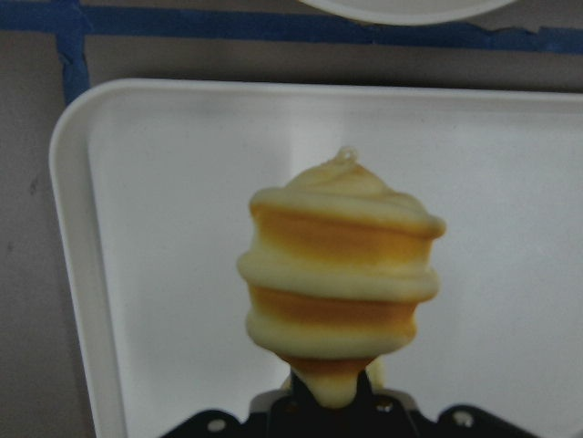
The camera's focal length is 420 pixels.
Question: Which is farther from the spot the photo was taken from, pixel x=79, y=255 or pixel x=360, y=400?
Answer: pixel x=79, y=255

Question: distance camera pixel x=212, y=291
Answer: around 0.199 m

Question: Kindly provide the distance between pixel x=212, y=291 and pixel x=139, y=52.
Answer: around 0.107 m

Question: How far off is pixel x=465, y=102 from whoever took this picture?
Answer: around 0.177 m

Question: farther from camera: pixel x=224, y=377 than pixel x=112, y=90? Answer yes or no.
Answer: yes

Question: From this vantage point, how far off is pixel x=139, y=52?
Answer: around 0.161 m

